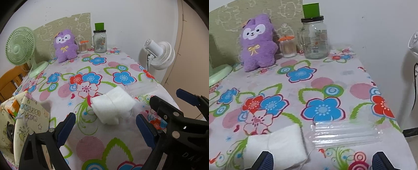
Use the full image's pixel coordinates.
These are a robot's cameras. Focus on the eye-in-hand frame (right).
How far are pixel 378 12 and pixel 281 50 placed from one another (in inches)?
16.87

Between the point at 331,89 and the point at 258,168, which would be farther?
the point at 331,89

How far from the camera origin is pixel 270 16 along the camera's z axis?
0.56 metres

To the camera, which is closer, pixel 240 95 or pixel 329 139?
pixel 329 139

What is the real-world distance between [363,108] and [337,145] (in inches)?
3.83

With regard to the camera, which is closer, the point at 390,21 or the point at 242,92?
the point at 242,92

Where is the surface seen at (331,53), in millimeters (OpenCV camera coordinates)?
(62, -114, 540)

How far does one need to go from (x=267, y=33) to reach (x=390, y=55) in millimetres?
536

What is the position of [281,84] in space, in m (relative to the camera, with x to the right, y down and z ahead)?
(-0.081, -0.002, 0.389)

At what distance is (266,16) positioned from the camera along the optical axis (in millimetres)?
541

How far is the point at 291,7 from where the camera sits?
54.8cm

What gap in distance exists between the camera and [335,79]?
0.37 m

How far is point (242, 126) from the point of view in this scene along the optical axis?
272 millimetres

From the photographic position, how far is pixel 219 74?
1.705 ft

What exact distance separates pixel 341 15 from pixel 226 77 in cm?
50.9

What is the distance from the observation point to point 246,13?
0.55 meters

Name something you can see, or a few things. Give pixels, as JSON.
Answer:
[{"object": "clear plastic sleeve", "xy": [346, 133]}]

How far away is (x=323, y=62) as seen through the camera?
47.6cm
